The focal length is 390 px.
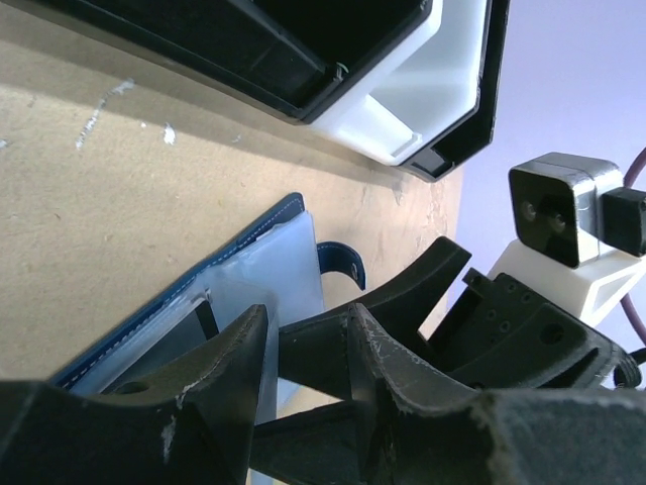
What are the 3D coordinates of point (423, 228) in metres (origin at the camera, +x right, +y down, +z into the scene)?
(0.119, -0.021, 0.491)

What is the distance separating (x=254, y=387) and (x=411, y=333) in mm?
103

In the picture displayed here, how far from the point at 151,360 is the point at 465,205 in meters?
0.658

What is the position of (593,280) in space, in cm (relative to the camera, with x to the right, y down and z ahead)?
(10.7, 1.4, 15.6)

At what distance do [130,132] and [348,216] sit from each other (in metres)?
0.181

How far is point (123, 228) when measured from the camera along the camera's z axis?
13.2 centimetres

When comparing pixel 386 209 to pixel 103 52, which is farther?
pixel 386 209

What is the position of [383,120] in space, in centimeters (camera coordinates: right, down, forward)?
(3.0, -6.7, 21.1)

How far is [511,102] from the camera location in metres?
0.681

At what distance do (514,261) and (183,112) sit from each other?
165 mm

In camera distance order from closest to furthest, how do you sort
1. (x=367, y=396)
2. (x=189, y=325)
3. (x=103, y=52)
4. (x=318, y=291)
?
1. (x=367, y=396)
2. (x=103, y=52)
3. (x=189, y=325)
4. (x=318, y=291)

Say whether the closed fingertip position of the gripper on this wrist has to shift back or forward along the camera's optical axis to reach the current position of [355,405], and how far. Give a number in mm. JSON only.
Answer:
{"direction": "back", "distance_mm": 30}

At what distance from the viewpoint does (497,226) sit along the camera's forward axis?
0.687m

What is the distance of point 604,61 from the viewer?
0.624m

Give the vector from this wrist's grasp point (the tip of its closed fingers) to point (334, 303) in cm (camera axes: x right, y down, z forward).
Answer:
(1.3, 1.7, 14.0)

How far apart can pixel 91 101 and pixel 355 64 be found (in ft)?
0.302

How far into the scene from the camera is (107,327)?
0.131 meters

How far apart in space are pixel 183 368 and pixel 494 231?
688 millimetres

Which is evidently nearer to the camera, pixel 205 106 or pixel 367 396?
pixel 367 396

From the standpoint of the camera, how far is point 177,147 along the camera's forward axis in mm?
146

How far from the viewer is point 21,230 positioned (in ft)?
0.344

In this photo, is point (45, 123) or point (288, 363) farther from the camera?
point (288, 363)

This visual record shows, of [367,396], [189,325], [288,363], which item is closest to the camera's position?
[367,396]

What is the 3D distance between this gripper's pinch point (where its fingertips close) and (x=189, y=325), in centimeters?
4.8

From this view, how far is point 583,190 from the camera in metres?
0.150

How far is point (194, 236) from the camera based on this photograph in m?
0.160

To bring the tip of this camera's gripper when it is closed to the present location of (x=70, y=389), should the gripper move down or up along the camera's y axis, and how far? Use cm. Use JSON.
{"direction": "down", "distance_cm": 2.0}
